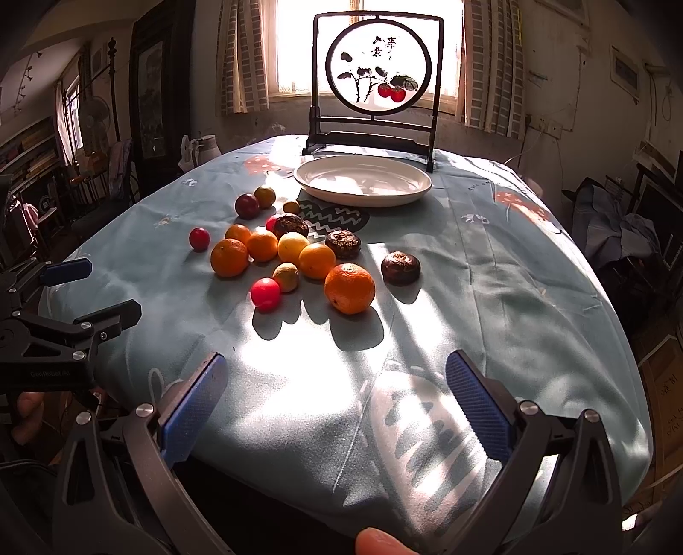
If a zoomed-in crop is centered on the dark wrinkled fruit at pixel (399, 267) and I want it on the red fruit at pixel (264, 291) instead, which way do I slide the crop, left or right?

Left.

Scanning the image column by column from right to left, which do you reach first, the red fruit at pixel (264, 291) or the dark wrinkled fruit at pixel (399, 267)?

The dark wrinkled fruit.

